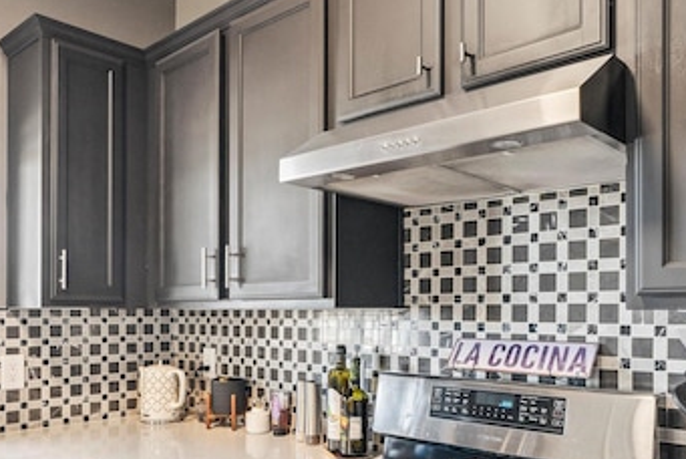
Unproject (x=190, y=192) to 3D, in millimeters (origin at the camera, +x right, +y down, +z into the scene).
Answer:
(-528, -122, 2276)

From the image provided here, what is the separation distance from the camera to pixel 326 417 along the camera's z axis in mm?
1962

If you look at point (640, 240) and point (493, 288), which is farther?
point (493, 288)

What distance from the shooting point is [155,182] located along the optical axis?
96.3 inches

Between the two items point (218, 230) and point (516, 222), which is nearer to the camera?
point (516, 222)

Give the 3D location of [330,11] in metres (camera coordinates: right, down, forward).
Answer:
(-0.03, -0.58, 1.82)

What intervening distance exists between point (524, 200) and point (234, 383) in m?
1.26

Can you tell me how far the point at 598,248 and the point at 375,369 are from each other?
782 millimetres

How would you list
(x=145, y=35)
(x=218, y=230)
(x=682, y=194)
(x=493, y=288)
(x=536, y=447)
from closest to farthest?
(x=682, y=194) < (x=536, y=447) < (x=493, y=288) < (x=218, y=230) < (x=145, y=35)

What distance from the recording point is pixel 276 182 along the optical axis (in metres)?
1.92

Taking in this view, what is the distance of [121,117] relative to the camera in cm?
247

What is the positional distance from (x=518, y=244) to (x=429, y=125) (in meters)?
0.55

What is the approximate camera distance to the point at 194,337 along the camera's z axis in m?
2.70

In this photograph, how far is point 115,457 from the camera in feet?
6.22

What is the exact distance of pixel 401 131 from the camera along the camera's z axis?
1.34m

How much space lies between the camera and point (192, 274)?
7.36 feet

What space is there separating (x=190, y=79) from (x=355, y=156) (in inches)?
43.5

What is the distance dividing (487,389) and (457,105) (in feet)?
2.40

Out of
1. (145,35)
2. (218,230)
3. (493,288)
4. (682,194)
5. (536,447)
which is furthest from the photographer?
(145,35)

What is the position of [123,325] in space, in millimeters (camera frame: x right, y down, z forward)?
(-919, 409, 2708)

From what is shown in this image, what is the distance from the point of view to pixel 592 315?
5.01 feet

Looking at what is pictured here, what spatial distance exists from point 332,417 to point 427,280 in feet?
1.62

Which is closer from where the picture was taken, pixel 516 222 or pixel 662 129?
pixel 662 129
